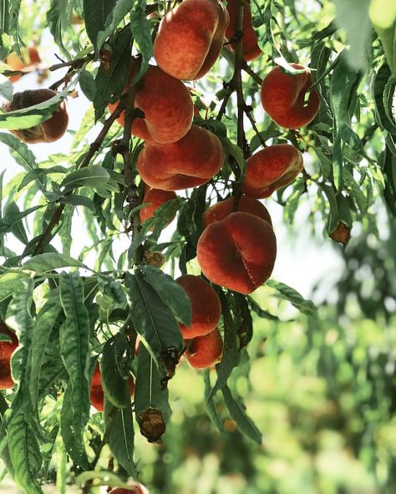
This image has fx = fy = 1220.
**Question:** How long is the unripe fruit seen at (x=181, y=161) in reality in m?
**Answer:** That's around 0.070m.

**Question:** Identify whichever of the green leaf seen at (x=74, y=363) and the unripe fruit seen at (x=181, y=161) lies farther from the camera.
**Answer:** The unripe fruit is more distant.

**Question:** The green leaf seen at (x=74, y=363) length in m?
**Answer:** Somewhere around 0.123m.

